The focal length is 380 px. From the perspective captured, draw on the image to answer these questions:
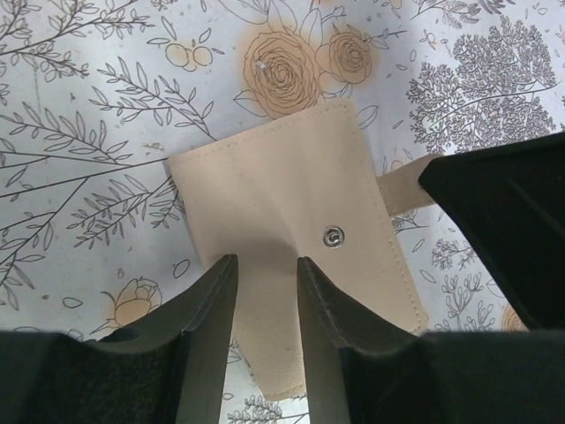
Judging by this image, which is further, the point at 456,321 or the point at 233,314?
the point at 456,321

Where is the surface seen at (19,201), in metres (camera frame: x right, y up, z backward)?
(-0.087, 0.003, -0.123)

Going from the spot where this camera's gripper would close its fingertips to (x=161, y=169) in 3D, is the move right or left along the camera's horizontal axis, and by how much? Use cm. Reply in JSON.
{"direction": "left", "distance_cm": 4.1}

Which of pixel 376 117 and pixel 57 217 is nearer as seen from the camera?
pixel 57 217

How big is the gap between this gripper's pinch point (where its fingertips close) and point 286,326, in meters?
0.031

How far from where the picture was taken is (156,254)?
0.470ft

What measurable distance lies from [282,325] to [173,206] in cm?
6.7

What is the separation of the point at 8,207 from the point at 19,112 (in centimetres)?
3.2

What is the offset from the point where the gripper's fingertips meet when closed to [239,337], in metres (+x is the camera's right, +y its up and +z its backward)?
(-0.011, -0.032, -0.006)

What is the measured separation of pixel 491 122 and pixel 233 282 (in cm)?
20.3

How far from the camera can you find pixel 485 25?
0.244 meters

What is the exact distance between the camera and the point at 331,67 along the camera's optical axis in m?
0.185

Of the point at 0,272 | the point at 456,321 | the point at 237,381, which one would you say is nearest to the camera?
the point at 0,272

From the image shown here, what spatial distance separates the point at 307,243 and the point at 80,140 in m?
0.094

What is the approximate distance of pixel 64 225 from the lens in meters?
0.129

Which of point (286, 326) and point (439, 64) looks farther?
point (439, 64)

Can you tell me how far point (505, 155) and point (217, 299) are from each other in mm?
106

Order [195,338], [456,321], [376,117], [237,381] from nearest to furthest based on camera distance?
1. [195,338]
2. [237,381]
3. [376,117]
4. [456,321]

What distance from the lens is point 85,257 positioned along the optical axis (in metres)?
0.132

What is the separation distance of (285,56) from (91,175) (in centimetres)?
9.9

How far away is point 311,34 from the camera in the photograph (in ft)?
0.592

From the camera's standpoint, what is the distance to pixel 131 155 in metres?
0.140

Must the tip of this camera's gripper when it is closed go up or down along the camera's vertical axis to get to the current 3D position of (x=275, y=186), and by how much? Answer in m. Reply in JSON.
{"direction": "up", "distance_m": 0.030}

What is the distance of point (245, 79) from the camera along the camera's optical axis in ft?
0.537

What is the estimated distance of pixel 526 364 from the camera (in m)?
0.032

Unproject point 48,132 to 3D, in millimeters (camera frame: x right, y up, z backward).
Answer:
(-81, 27, -128)

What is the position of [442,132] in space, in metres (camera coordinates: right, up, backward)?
(0.092, 0.046, -0.221)
